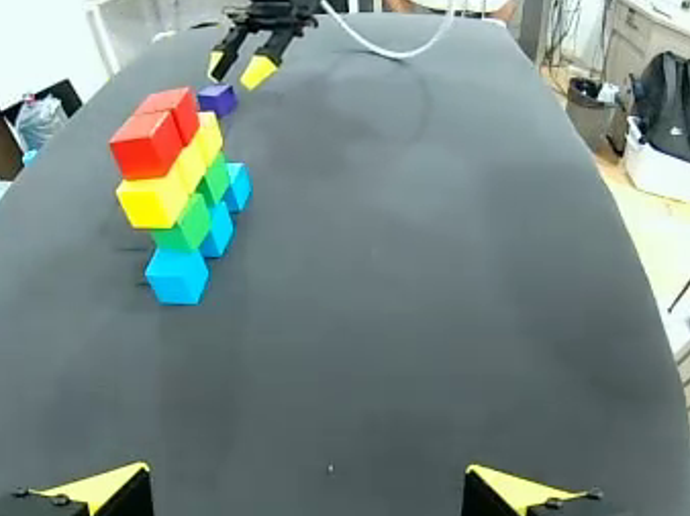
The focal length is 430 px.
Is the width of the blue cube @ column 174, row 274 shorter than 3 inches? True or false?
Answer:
true
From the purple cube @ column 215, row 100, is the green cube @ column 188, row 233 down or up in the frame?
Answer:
down
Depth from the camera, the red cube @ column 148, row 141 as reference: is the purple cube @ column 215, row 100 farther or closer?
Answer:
farther
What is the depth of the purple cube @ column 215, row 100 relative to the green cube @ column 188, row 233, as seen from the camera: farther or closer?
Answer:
farther
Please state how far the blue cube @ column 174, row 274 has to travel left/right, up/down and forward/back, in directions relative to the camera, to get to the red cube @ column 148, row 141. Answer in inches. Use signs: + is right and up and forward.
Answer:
[-0.1, 2.8, -2.2]
